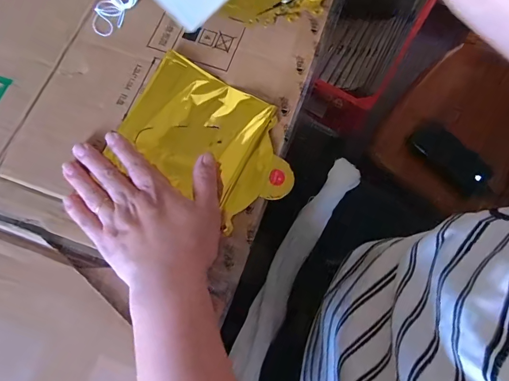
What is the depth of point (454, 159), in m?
0.676
